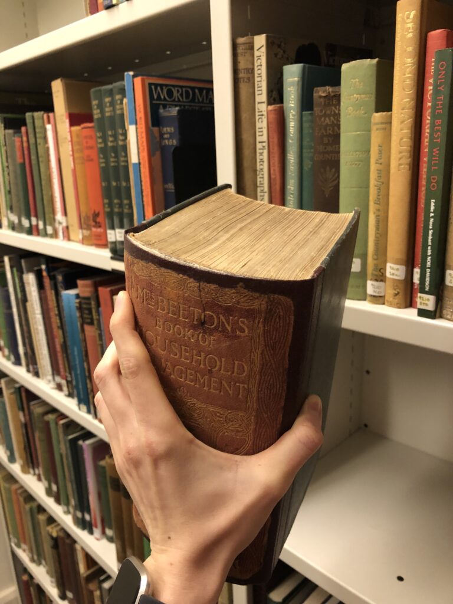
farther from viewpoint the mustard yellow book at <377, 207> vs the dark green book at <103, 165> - The dark green book.
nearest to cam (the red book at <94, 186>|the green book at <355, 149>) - The green book.
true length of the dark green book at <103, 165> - 20.9 centimetres.
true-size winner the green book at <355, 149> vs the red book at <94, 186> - The green book.
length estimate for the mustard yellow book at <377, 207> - 17.1 centimetres.
